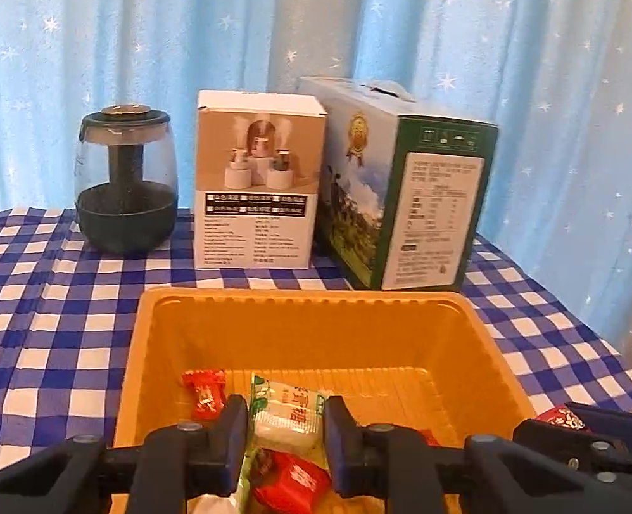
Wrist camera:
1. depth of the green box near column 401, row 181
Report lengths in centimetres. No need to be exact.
Approx. 44cm.
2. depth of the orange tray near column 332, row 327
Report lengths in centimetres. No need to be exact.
Approx. 38cm.
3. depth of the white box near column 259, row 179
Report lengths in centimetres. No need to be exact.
Approx. 49cm.
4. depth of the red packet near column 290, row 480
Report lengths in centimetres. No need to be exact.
Approx. 26cm.
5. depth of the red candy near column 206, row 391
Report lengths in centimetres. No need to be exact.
Approx. 33cm.
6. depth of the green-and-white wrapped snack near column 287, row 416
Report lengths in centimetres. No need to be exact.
Approx. 14cm.
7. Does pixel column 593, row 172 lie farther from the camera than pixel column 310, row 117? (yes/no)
Yes.
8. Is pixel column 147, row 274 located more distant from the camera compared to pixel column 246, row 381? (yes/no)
Yes.
